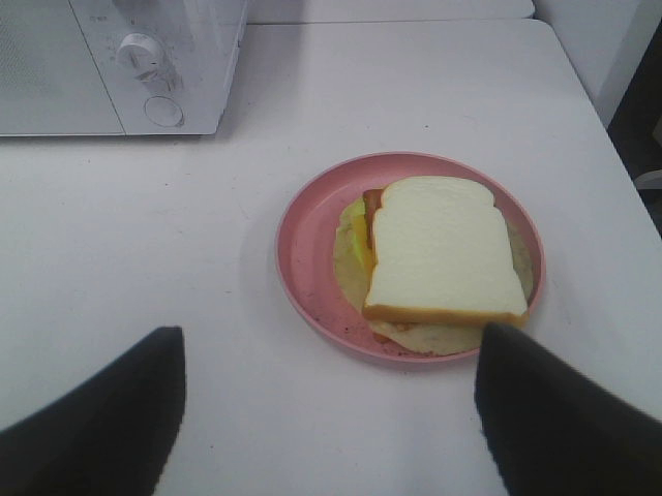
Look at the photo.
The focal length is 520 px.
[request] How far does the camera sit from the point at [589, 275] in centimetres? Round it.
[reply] 42 centimeters
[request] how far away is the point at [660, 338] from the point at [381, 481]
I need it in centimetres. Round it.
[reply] 23 centimeters
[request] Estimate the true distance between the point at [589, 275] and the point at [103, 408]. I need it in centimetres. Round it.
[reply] 42 centimeters
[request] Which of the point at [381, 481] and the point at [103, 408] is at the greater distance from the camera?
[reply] the point at [381, 481]
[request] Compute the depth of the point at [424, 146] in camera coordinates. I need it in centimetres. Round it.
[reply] 53 centimeters
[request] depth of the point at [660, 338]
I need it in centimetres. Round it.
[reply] 39 centimeters
